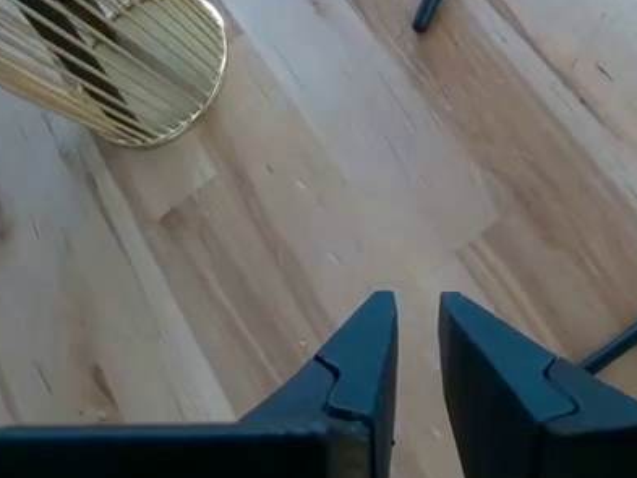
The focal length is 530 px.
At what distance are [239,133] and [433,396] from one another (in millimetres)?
134

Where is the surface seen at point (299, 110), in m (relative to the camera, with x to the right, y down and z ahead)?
(-0.008, -0.054, 0.224)

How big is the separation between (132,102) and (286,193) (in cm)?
8.4

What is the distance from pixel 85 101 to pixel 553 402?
0.708ft

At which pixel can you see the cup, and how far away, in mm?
[59, 41], 186 mm

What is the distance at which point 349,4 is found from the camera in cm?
22.4

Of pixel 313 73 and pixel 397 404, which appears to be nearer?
pixel 397 404

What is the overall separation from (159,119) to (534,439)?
22.0cm

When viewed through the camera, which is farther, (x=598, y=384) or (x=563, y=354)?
(x=563, y=354)

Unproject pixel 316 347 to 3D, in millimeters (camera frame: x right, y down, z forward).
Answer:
(0, 41, 204)

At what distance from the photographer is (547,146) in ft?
0.609

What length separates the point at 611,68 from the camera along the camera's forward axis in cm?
18.2

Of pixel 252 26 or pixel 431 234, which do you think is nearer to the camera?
pixel 431 234

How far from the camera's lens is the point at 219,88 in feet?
0.786

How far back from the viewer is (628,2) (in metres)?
0.183

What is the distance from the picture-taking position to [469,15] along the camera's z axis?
204mm

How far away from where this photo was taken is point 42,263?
257 millimetres

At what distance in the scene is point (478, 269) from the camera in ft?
0.615
